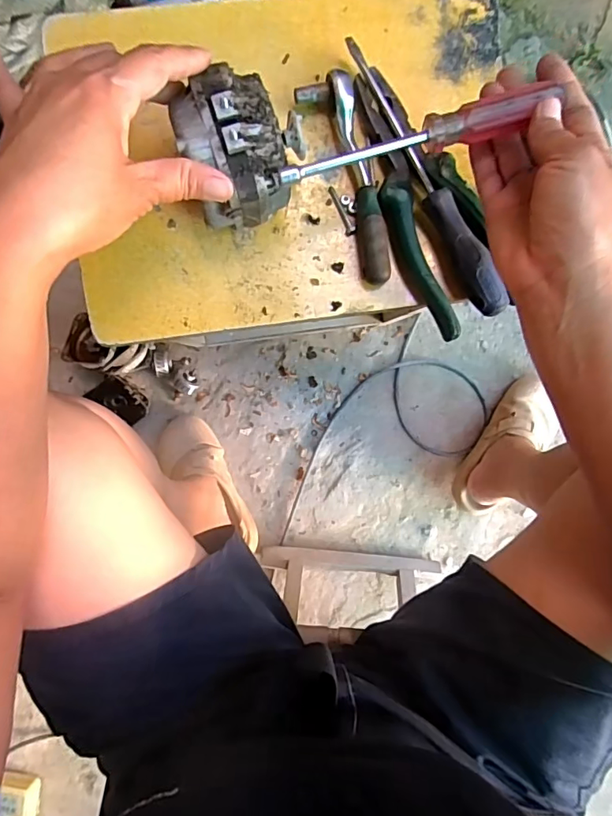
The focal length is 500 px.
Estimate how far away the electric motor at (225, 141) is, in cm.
31.7
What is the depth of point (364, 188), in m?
0.36
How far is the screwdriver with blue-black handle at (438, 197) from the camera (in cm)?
36.1
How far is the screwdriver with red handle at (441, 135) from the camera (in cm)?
31.1
